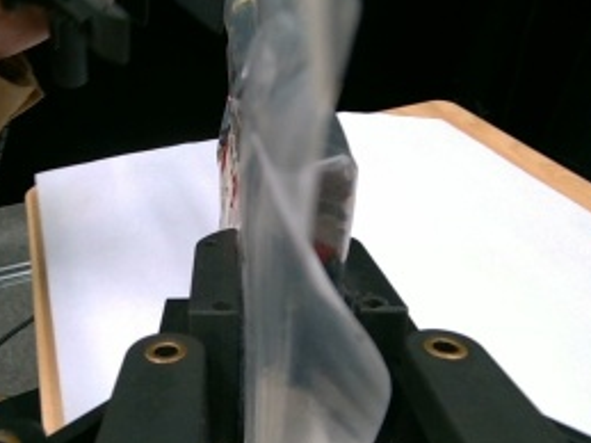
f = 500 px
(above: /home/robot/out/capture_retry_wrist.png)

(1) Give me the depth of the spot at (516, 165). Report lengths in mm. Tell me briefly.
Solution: 608 millimeters.
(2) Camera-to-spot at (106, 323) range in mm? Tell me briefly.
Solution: Roughly 370 millimeters.
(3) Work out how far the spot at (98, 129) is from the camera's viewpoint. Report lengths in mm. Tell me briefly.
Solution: It's roughly 1138 millimeters from the lens.
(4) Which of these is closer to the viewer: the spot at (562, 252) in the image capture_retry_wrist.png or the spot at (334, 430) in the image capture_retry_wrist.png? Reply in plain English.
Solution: The spot at (334, 430) in the image capture_retry_wrist.png, by the look of it.
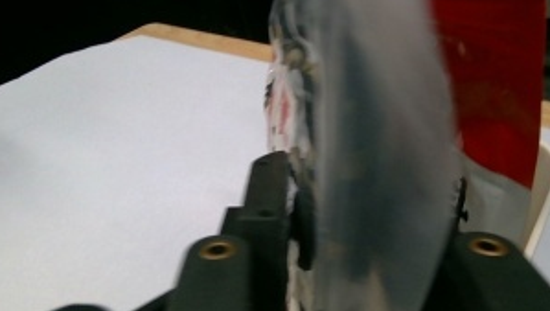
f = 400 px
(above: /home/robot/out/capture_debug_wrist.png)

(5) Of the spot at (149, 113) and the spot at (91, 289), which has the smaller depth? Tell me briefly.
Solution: The spot at (91, 289) is nearer the lens.
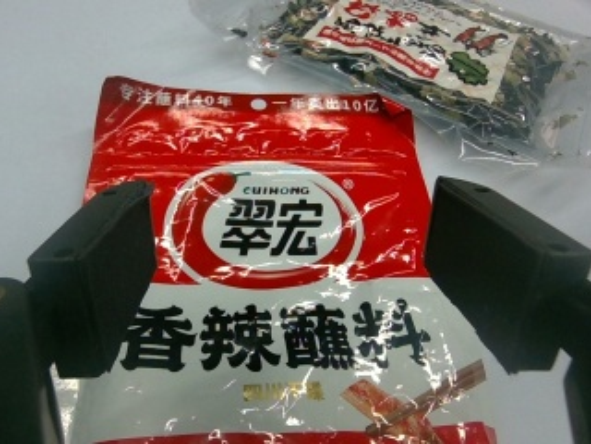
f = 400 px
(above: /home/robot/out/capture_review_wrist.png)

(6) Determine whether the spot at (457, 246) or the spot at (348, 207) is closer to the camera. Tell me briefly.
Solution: The spot at (457, 246), I think.
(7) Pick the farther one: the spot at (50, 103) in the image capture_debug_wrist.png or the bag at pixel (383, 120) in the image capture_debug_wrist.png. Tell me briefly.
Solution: The spot at (50, 103) in the image capture_debug_wrist.png, I'd say.
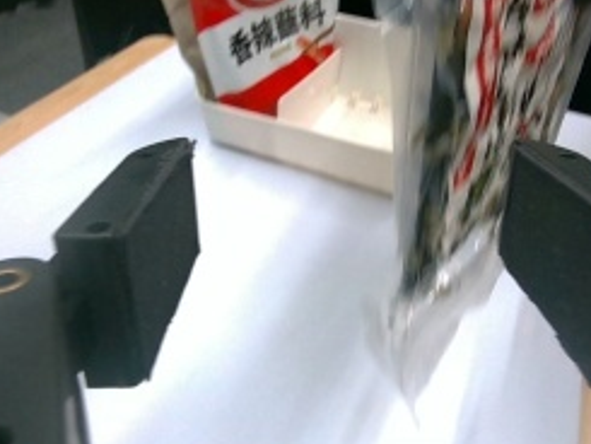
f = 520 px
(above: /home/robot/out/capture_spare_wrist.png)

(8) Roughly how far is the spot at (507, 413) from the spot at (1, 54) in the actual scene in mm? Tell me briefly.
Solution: Just about 2334 millimeters.
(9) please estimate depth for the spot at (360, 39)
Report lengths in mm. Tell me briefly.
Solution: Estimated at 499 millimeters.
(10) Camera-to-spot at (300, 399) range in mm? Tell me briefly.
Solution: Close to 309 millimeters.
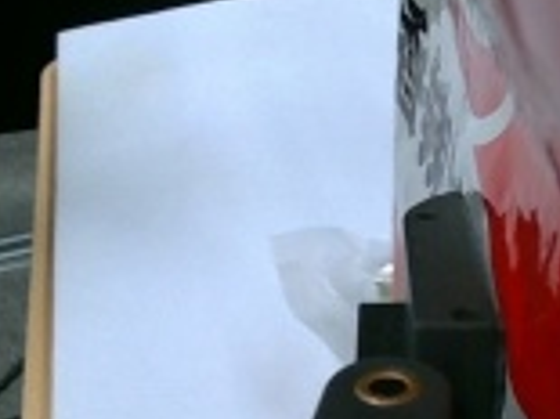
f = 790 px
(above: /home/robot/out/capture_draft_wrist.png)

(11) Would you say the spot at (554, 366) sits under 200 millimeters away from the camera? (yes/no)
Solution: yes
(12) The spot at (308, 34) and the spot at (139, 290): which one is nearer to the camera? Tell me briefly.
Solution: The spot at (139, 290) is nearer the lens.
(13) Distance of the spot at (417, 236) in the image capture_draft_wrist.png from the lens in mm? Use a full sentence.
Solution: The spot at (417, 236) in the image capture_draft_wrist.png sits about 96 millimeters away.
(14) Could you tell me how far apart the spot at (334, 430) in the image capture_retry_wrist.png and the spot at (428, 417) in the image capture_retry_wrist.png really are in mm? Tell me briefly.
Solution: Roughly 16 millimeters in a straight line.
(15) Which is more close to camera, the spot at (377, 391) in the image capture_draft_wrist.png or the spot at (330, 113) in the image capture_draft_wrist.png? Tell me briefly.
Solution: The spot at (377, 391) in the image capture_draft_wrist.png.
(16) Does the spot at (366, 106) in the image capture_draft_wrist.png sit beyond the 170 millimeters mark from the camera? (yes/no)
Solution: yes
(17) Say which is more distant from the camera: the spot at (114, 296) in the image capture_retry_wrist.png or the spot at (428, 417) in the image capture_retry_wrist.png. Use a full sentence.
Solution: The spot at (114, 296) in the image capture_retry_wrist.png is the farther one.
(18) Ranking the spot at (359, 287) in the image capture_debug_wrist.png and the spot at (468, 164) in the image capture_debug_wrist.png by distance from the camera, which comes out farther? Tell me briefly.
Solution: The spot at (468, 164) in the image capture_debug_wrist.png is further.
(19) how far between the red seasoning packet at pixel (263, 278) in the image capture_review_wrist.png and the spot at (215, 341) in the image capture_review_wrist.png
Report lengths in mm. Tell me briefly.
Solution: About 33 millimeters.
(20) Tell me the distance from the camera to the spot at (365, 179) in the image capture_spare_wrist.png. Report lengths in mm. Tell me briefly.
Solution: Approximately 438 millimeters.
